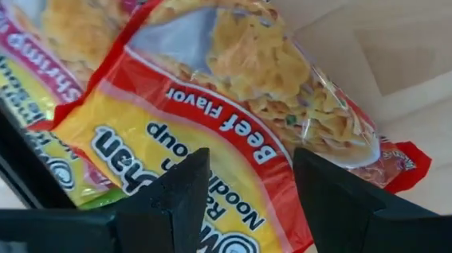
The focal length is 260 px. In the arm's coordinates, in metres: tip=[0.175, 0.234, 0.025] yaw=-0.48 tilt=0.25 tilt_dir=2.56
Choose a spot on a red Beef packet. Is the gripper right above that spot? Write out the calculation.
Red Beef packet: at (233, 118)
Where the gripper would land: (250, 157)
Error right in the image ≈ -0.008 m
Error up in the image ≈ 0.016 m
Image right, in the arm's axes = (cos(yaw), sin(yaw)) = (cos(-0.48), sin(-0.48)) = (0.887, -0.462)
Image up, in the arm's axes = (-sin(yaw), cos(yaw)) = (0.462, 0.887)
Move = error right × image right + error up × image up = -0.008 × (0.887, -0.462) + 0.016 × (0.462, 0.887) = (0.000, 0.018) m
New position = tip + move = (0.175, 0.234) + (0.000, 0.018) = (0.175, 0.252) m
Distance to move = √(0.000² + 0.018²) = 0.018 m
Lined up (within 0.02 m)? 0.018 < 0.02, so yes
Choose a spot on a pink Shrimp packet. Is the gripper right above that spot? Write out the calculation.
Pink Shrimp packet: at (45, 46)
Where the gripper would land: (250, 157)
Error right in the image ≈ -0.108 m
Error up in the image ≈ 0.044 m
Image right, in the arm's axes = (cos(yaw), sin(yaw)) = (cos(-0.48), sin(-0.48)) = (0.887, -0.462)
Image up, in the arm's axes = (-sin(yaw), cos(yaw)) = (0.462, 0.887)
Move = error right × image right + error up × image up = -0.108 × (0.887, -0.462) + 0.044 × (0.462, 0.887) = (-0.075, 0.089) m
New position = tip + move = (0.175, 0.234) + (-0.075, 0.089) = (0.100, 0.323) m
Distance to move = √((-0.075)² + 0.089²) = 0.116 m
Lined up (within 0.02 m)? 0.116 ≥ 0.02, so no
